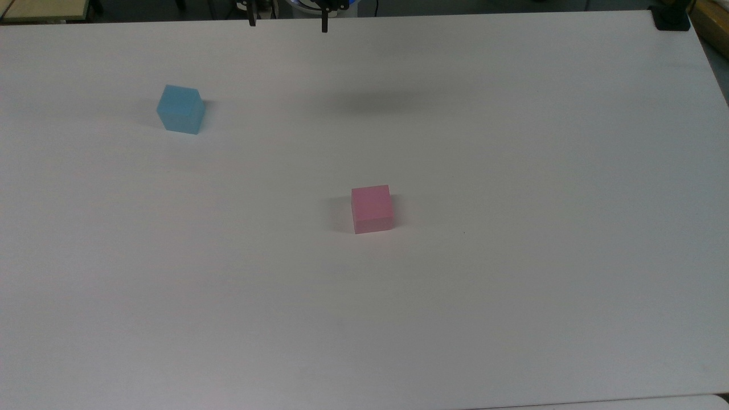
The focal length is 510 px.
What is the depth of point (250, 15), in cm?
63.5
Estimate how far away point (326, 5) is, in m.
0.62
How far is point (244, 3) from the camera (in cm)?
61.4
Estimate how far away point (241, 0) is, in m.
0.61
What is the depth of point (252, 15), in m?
0.64
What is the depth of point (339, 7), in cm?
61.6
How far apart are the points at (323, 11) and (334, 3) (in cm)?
1.7
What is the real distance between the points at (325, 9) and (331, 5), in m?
0.009
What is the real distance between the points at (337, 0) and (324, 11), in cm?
2.4
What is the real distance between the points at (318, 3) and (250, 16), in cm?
9.1
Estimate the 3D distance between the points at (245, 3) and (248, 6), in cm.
0.8
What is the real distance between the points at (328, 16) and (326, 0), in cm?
2.7
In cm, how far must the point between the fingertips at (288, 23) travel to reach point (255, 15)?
4.3
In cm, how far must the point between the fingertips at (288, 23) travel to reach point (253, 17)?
4.5
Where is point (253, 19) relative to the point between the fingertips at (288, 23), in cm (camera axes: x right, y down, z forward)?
-4.2, 0.2, -1.9
